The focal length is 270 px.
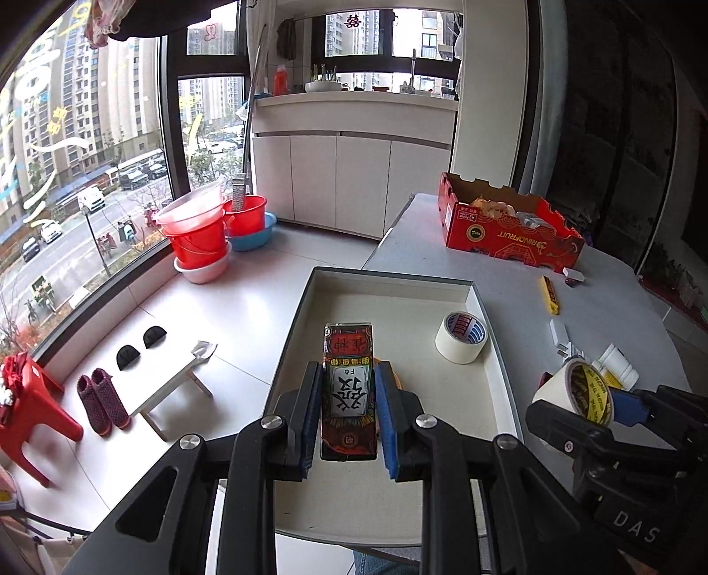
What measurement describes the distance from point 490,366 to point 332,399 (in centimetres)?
21.0

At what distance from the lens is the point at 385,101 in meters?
0.98

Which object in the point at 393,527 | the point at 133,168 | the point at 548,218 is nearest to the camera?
the point at 393,527

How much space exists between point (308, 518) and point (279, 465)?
13.9 centimetres

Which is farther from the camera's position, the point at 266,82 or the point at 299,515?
the point at 266,82

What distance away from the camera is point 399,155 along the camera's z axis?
1.14 m

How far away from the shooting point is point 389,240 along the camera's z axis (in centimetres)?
47.2

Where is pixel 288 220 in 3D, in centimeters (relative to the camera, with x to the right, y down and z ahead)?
(-37.4, -52.1, 165.4)

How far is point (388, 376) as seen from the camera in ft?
0.35

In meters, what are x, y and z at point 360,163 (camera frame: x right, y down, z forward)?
(0.067, -0.695, 1.242)

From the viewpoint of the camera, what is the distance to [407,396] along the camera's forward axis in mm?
95

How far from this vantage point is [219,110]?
120.2 cm

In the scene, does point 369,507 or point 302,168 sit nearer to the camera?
point 369,507

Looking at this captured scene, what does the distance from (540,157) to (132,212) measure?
1844mm

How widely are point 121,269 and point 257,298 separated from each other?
0.79m

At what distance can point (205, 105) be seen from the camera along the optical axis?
1.10m

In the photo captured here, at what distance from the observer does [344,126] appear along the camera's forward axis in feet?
3.76

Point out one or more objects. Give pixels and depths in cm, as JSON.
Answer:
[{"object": "red card box", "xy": [349, 389], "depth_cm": 11.2}]
